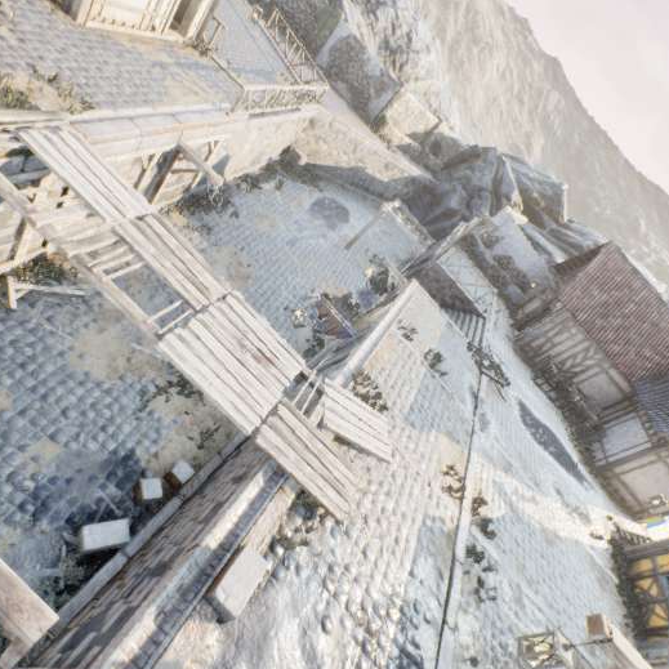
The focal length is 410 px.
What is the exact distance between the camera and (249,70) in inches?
719

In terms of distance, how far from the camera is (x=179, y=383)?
1018 centimetres

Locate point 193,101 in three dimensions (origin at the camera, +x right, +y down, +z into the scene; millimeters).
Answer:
(-4313, -7097, 12683)

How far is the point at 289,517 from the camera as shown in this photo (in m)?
6.31

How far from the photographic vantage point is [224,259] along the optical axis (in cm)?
1472

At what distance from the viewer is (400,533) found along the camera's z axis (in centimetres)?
780

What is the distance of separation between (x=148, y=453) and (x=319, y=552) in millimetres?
4712

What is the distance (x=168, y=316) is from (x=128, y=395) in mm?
2884

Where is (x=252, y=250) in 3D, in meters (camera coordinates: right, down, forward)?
(-3.28, -3.28, 16.27)

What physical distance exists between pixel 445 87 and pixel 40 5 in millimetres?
39689

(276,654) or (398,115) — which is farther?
(398,115)

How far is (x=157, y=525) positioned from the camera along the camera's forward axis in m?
7.66

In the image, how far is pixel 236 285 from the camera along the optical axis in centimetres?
1431

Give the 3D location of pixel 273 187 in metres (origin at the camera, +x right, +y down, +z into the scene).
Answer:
(-3.11, -7.41, 21.07)

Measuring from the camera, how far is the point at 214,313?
743cm

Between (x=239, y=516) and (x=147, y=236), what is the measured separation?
5096mm

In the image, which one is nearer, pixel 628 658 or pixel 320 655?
pixel 628 658

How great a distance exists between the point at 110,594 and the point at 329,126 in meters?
23.8

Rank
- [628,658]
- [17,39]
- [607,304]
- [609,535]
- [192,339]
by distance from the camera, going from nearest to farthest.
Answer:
[628,658] → [192,339] → [17,39] → [609,535] → [607,304]

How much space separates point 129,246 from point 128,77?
6662 millimetres

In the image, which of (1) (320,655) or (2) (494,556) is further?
(2) (494,556)

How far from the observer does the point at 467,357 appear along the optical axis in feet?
52.3

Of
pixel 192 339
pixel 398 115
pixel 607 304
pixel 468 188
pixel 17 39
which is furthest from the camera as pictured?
pixel 468 188
